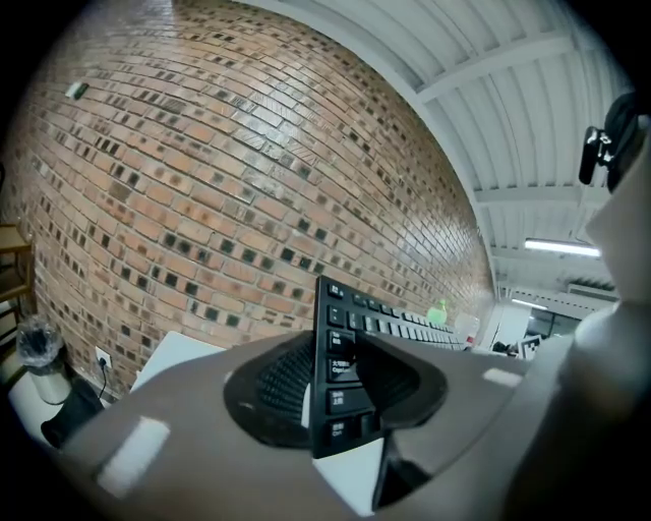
Tell me the distance from the viewpoint to the spot at pixel (317, 153). In centimeters, please. Round it. Use a full sentence.

From the viewpoint of this photo, the spot at pixel (317, 153) is 54 cm away.

Let me know the depth of the spot at pixel (396, 133). In centimeters, please. Round it. Use a full sentence.

In this image, the depth of the spot at pixel (396, 133) is roughly 71 cm.

Depth reading at the spot at pixel (295, 316)? In centimeters, please. Round it. Use a full sentence.

The spot at pixel (295, 316) is at a depth of 58 cm.

the depth at the spot at pixel (253, 201)? In centimeters, please. Round it. Use a full sentence.

The picture puts the spot at pixel (253, 201) at a depth of 47 cm.

What depth would a depth sensor at the camera report for the spot at pixel (287, 217)? In centimeters, please. Round it. Use a full sentence.

From where the picture was taken, the spot at pixel (287, 217) is about 52 cm away.

From the camera, how far is the spot at pixel (304, 237)? In centimeters, please. Round it. Use a full sentence.

The distance between the lens and the spot at pixel (304, 237) is 56 cm.

